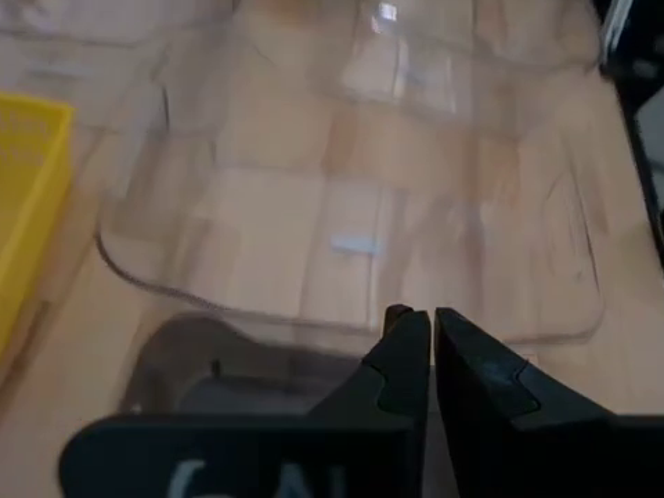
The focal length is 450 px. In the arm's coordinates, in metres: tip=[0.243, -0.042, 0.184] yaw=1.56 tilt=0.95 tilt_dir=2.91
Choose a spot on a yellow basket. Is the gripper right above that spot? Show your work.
Yellow basket: at (8, 129)
Going straight down, the gripper lands at: (316, 453)
Offset right in the picture: about -0.205 m
Offset up in the picture: about 0.158 m
Picture right, in the arm's axes = (cos(yaw), sin(yaw)) = (cos(1.56), sin(1.56)) = (0.011, 1.000)
Picture up, in the arm's axes = (-sin(yaw), cos(yaw)) = (-1.000, 0.011)
Move = offset right * picture right + offset up * picture up = -0.205 * (0.011, 1.000) + 0.158 * (-1.000, 0.011) = (-0.160, -0.203) m
Goal = tip + move = (0.243, -0.042) + (-0.160, -0.203) = (0.083, -0.245) m
Distance to move = sqrt((-0.160)^2 + (-0.203)^2) = 0.258 m
Lined up (within 0.02 m)? 0.258 >= 0.02, so no
